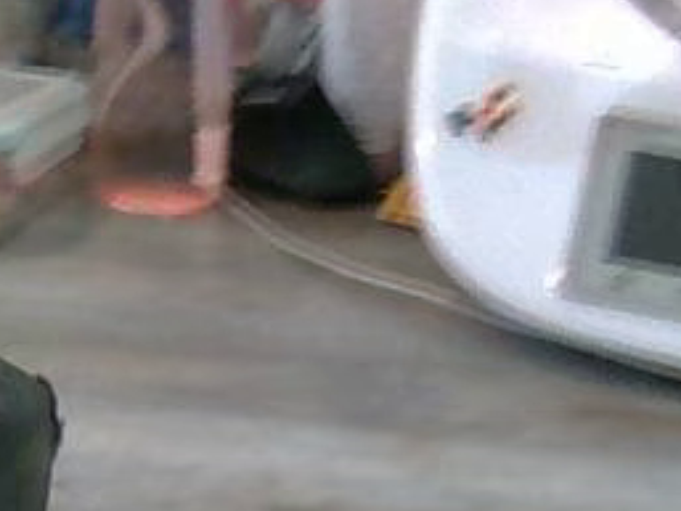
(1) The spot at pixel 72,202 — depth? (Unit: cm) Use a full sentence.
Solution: Looking through the camera, the spot at pixel 72,202 is about 55.4 centimeters away.
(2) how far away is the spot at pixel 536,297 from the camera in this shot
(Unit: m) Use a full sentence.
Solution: The spot at pixel 536,297 is at a depth of 0.420 meters.
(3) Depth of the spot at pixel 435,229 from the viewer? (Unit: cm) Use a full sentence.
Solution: In this image, the depth of the spot at pixel 435,229 is roughly 43.9 centimeters.
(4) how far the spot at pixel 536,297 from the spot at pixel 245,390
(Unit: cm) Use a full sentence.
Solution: The Euclidean distance from the spot at pixel 536,297 to the spot at pixel 245,390 measures 12.4 centimeters.
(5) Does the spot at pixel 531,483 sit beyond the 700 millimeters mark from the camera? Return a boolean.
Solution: False
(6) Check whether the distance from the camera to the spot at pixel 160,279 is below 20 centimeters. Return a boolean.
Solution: False
